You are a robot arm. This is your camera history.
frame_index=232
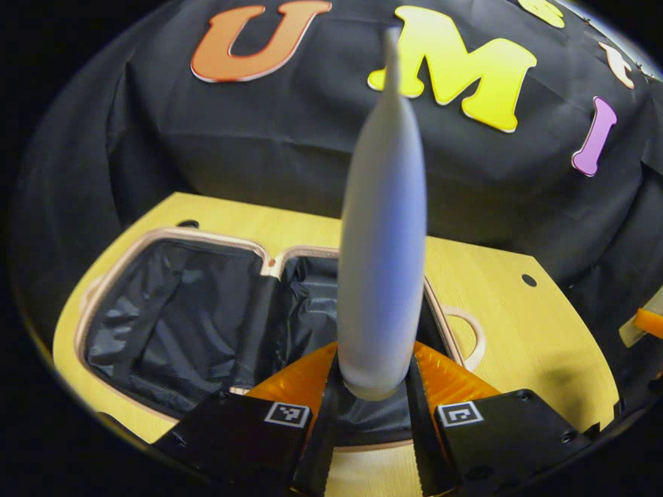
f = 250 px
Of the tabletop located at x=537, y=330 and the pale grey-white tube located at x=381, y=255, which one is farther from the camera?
the tabletop
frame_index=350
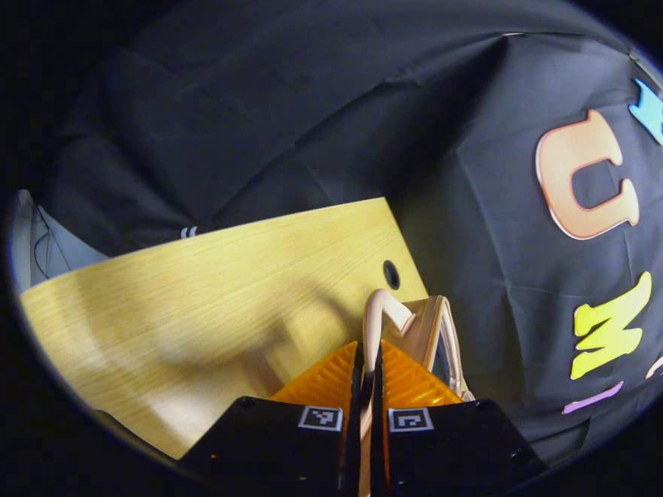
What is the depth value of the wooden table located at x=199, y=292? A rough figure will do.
14cm
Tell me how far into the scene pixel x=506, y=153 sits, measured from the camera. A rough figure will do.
34cm
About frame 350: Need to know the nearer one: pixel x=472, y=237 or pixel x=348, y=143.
pixel x=472, y=237
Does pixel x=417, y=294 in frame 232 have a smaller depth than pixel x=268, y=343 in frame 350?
yes
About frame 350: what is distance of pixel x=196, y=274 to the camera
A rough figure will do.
15cm
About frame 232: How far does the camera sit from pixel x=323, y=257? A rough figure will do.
35cm
